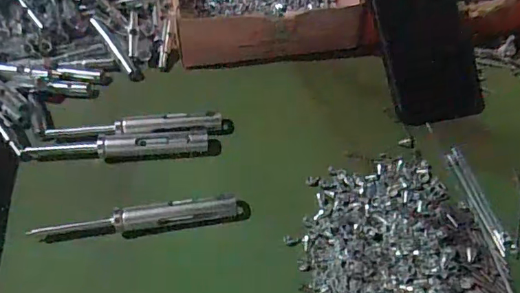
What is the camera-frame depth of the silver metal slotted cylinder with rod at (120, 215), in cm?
33.9
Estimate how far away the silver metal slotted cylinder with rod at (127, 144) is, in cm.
38.1
